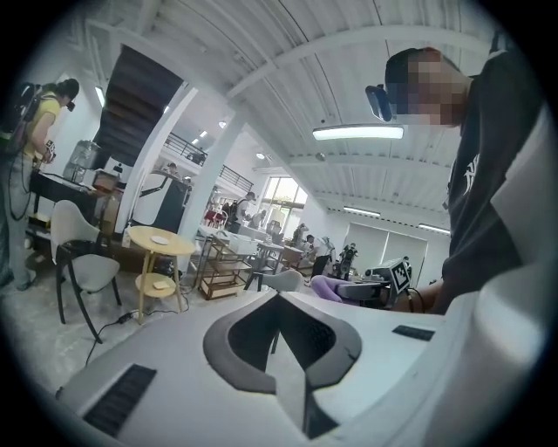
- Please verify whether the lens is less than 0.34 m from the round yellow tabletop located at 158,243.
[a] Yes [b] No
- b
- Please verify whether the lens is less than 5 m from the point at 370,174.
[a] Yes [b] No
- a
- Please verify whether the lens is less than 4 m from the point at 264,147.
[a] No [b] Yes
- b
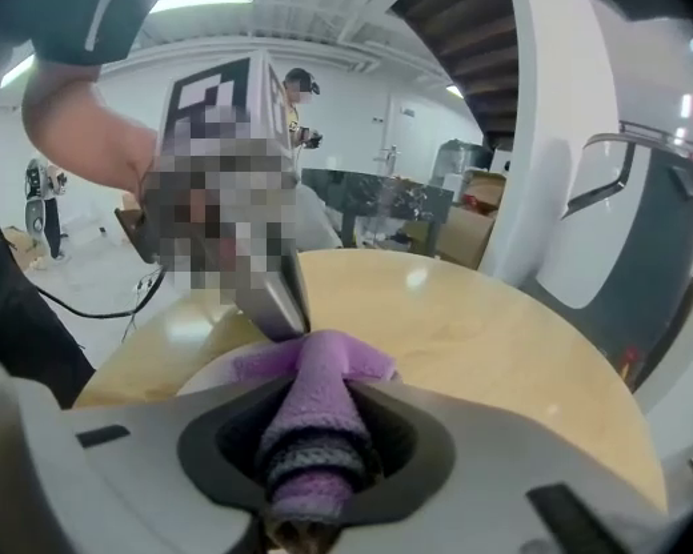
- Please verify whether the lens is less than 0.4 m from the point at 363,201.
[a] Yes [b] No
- b
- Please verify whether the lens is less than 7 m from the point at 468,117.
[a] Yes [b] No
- a
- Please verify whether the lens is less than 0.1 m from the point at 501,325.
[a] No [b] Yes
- a
